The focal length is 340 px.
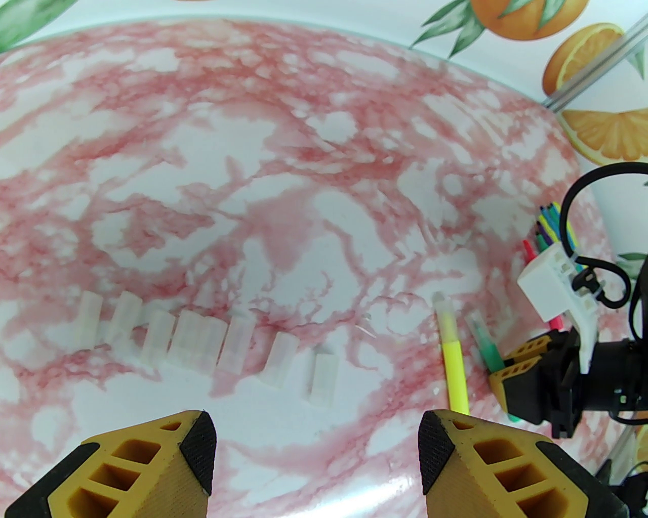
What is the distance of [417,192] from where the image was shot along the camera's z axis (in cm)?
30.8

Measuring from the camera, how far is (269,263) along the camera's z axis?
239mm

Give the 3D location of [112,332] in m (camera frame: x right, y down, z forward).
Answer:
(-0.129, 0.045, 0.186)

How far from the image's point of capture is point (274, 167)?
0.866 feet

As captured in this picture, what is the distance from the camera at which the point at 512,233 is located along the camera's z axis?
0.345 m

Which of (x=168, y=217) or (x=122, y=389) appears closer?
(x=122, y=389)

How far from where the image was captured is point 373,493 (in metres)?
0.207

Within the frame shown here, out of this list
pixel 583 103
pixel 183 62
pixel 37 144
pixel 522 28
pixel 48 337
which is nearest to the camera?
pixel 48 337

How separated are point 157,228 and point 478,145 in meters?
0.371

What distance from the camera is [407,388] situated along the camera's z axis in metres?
0.243

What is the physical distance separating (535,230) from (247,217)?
353mm

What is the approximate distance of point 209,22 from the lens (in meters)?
0.299

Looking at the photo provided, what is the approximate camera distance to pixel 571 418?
17.2 centimetres

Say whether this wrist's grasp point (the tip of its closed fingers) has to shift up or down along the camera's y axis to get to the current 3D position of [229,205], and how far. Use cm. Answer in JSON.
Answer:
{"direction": "up", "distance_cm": 8.6}

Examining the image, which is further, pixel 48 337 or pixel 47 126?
pixel 47 126

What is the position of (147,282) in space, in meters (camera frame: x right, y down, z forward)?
(-0.110, 0.014, 0.205)

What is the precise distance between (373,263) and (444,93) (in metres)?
0.285

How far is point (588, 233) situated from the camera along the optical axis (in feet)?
1.458

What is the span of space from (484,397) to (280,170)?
0.874 feet

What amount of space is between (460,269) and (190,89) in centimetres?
29.5

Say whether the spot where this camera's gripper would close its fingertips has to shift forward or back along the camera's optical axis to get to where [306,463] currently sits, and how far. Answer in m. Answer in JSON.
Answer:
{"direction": "forward", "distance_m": 0.110}

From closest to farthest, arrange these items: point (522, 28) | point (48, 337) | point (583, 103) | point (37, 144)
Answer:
point (48, 337) → point (37, 144) → point (522, 28) → point (583, 103)

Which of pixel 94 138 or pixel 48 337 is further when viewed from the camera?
pixel 94 138

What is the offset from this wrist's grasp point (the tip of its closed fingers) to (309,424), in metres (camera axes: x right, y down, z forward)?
(0.001, 0.063, 0.119)

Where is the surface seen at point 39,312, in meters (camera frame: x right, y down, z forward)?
(-0.186, 0.035, 0.169)

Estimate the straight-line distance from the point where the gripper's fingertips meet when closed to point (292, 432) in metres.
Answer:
0.133

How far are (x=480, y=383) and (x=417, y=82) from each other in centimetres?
35.3
